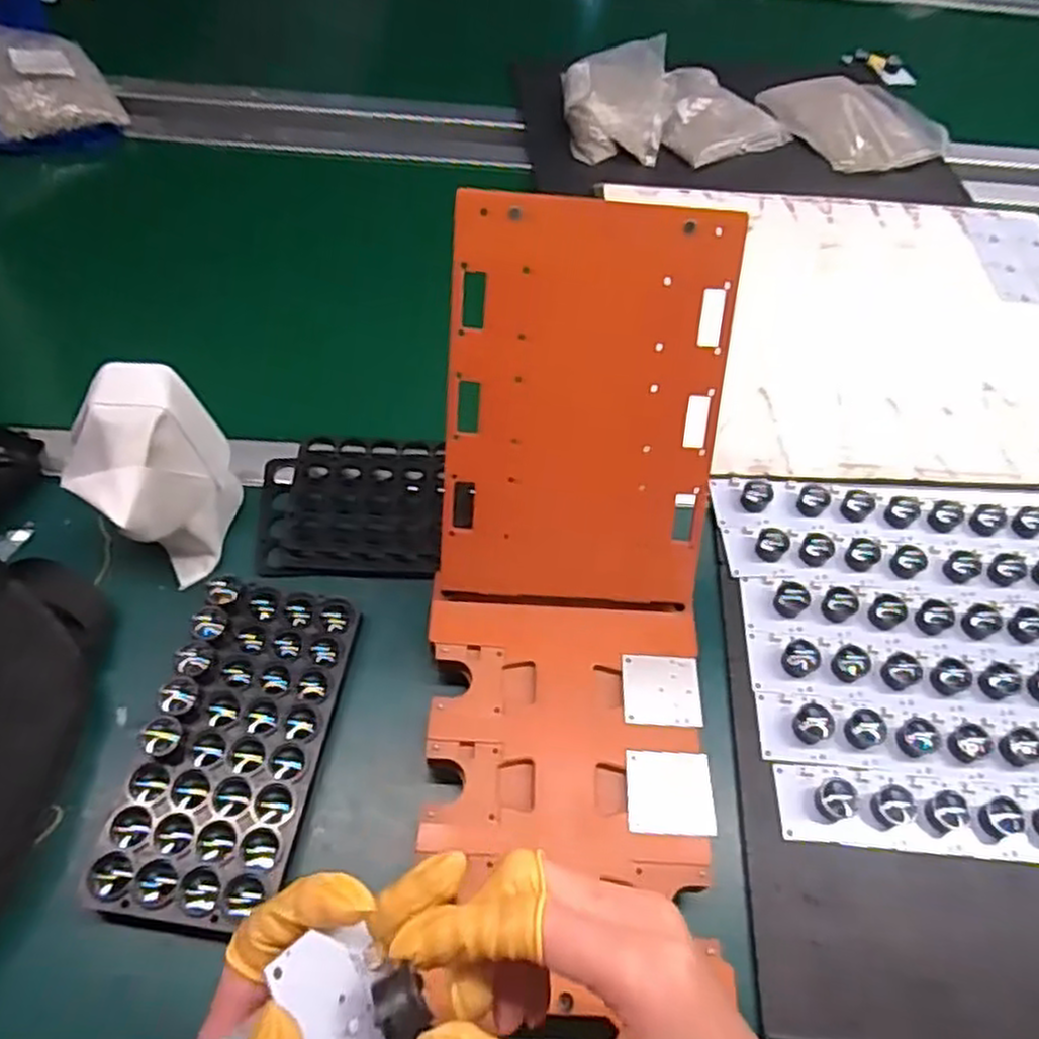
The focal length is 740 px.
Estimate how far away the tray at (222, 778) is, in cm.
43.3
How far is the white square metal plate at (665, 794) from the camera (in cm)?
42.1
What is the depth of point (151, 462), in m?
0.442
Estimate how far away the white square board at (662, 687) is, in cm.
45.3
